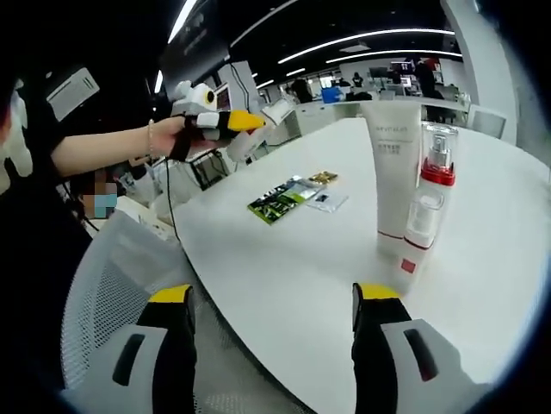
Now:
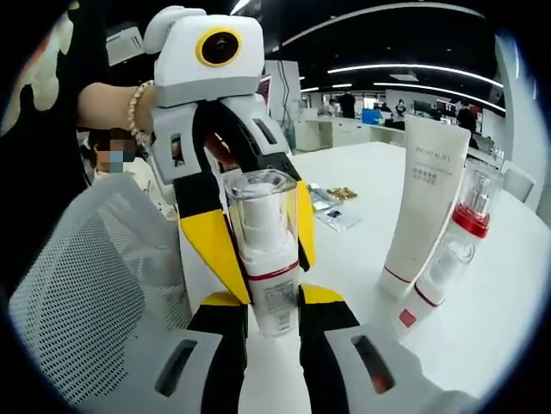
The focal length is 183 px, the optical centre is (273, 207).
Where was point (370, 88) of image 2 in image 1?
[324, 67]
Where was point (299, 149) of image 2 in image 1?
[270, 145]
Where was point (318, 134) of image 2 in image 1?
[285, 126]
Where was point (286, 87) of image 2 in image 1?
[244, 90]
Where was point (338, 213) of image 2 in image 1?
[325, 196]
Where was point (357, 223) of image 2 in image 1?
[345, 201]
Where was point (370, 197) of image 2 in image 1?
[349, 173]
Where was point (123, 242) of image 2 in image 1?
[142, 279]
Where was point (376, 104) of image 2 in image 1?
[333, 81]
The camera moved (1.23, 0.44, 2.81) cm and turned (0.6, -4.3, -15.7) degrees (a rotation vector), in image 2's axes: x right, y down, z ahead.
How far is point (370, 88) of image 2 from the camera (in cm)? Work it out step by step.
Same point in image 1: (324, 67)
Lens distortion: too large to triangulate
Estimated depth ≈ 399.0 cm
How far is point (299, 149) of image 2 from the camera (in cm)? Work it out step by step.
Same point in image 1: (270, 145)
Lens distortion: small
Without the rotation = (270, 145) rotated by (-0.6, 4.3, 15.7) degrees = (300, 150)
Shift in x = 300 − 299 = 1 px, too small to triangulate
Estimated depth ≈ 372.7 cm
